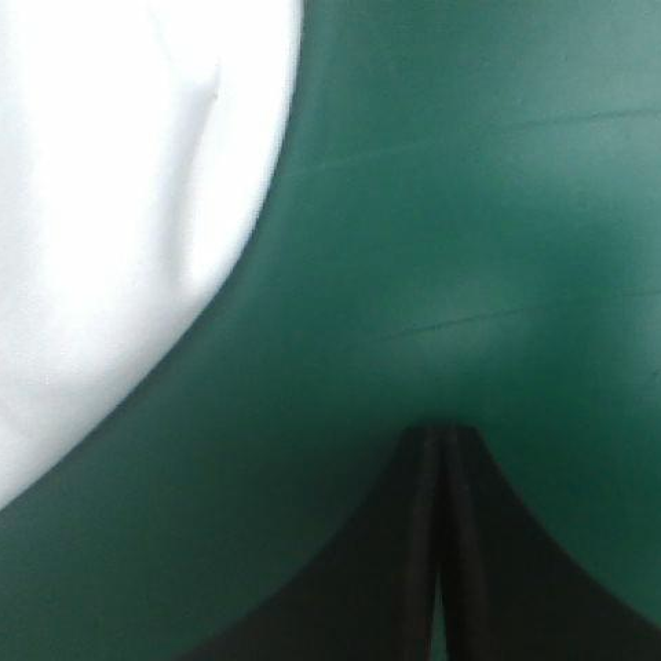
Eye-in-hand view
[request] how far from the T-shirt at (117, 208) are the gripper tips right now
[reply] Close to 7 centimeters.
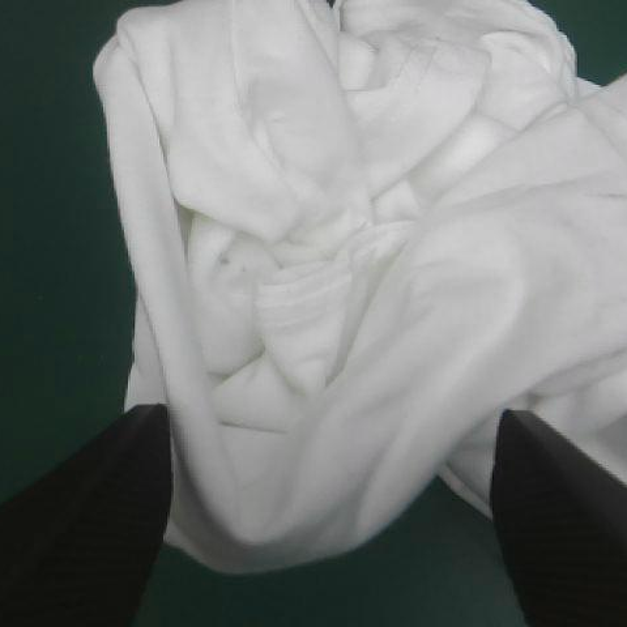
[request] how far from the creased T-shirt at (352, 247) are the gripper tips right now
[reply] Close to 5 centimeters.
